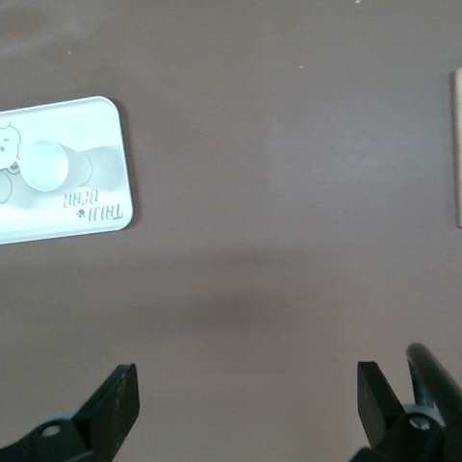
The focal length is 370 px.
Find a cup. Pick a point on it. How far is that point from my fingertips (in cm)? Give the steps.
Where the fingertips would meet: pixel (247, 368), depth ≈ 16.4 cm
Cup: pixel (50, 166), depth ≈ 56.4 cm
Forward = object depth - fingertip depth = 56.4 - 16.4 = 40.0 cm
Right of the fingertips ≈ -32.7 cm
Down from the fingertips ≈ -16.1 cm
Total distance = √(forward² + right² + down²) = √(40.0² + (-32.7)² + (-16.1)²) = 54.1 cm
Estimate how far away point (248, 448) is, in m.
0.647
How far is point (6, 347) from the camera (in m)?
0.673
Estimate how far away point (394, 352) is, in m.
0.608
